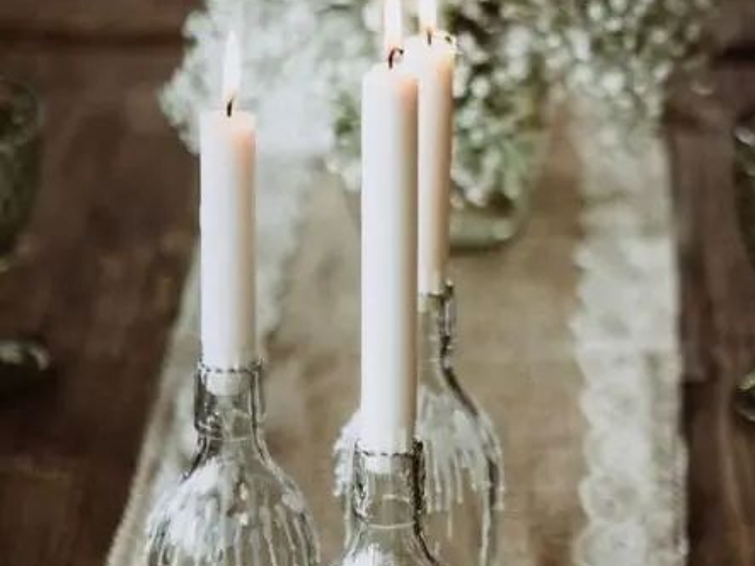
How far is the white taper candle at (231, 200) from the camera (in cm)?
101.4
